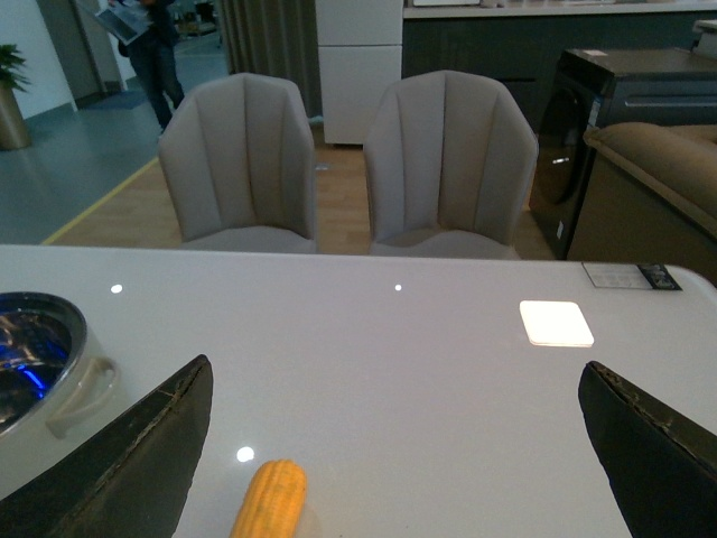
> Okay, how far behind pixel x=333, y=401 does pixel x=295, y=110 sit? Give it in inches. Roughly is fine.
23
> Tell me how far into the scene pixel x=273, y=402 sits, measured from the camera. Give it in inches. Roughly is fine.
21
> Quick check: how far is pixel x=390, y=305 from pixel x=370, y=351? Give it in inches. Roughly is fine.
4
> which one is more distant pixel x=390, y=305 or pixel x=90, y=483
pixel x=390, y=305
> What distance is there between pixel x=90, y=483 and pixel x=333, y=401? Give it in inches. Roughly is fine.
19
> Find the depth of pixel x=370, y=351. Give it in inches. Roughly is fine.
24
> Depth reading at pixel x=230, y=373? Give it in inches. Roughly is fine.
23
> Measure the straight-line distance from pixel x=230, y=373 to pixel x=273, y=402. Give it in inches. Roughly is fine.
3
